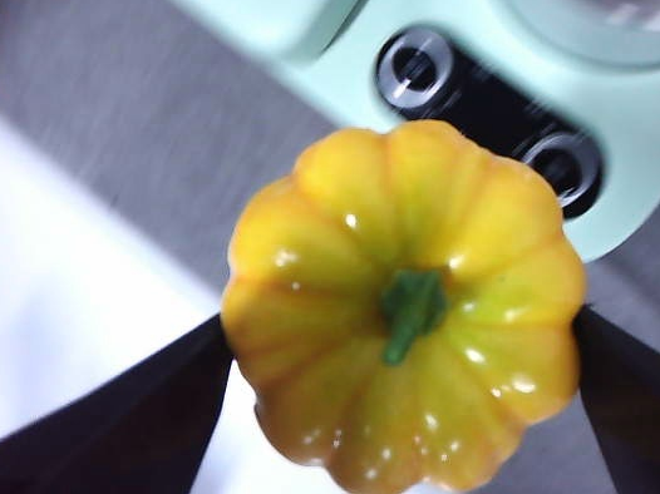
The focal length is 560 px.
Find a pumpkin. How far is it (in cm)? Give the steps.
Position in the image: (403, 301)
Opposite edges: (222, 319), (583, 296)
Apparent size = sqrt((583 - 222)**2 + (319 - 296)**2) = 362 px
True size ~ 6.8 cm
Depth = focal length * true size / apparent size = 560 * 6.8 / 362 = 10.5 cm
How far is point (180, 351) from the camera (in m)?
0.101
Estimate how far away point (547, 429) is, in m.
0.345
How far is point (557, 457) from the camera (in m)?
0.344
